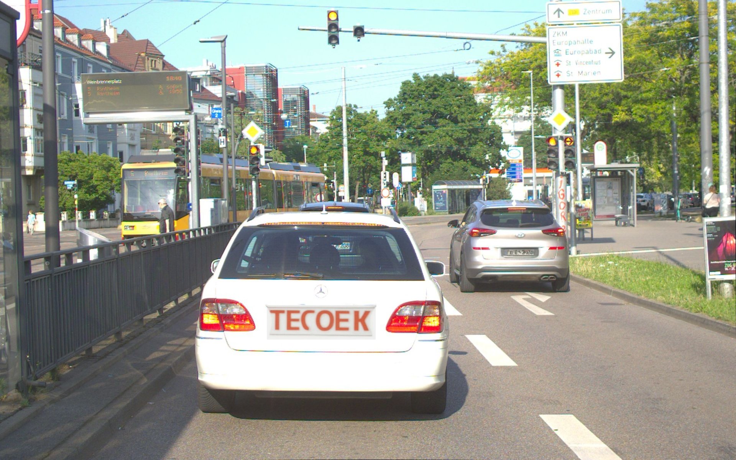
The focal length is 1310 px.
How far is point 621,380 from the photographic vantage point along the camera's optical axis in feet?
38.3

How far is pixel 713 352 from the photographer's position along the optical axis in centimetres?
1400

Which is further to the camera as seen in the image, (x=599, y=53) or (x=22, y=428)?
(x=599, y=53)

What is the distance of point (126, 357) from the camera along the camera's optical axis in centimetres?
1159

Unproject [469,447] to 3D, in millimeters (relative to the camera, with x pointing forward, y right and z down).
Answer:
(8431, 669, 1415)

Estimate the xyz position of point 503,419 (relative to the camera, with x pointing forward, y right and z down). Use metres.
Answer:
(9.62, 1.01, 1.41)

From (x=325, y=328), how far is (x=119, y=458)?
1.52m

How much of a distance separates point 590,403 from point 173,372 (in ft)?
11.6

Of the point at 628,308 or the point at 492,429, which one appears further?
the point at 628,308

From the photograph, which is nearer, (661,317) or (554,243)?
(661,317)

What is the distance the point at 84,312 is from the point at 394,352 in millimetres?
3416

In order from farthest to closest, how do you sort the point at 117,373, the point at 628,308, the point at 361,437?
the point at 628,308 → the point at 117,373 → the point at 361,437

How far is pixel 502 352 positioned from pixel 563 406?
3689 mm

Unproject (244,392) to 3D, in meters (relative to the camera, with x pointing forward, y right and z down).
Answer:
(8.35, -0.77, 1.06)

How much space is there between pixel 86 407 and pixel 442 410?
8.01 ft

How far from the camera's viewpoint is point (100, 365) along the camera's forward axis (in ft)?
36.4

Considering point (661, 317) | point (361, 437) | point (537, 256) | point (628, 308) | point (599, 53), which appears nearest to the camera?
point (361, 437)

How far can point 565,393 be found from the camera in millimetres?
10923

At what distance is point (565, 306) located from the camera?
66.0 ft

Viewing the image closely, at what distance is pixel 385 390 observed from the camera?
8349 millimetres

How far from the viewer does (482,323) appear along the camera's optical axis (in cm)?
1742

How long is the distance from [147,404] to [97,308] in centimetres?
194

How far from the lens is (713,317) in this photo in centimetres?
1697
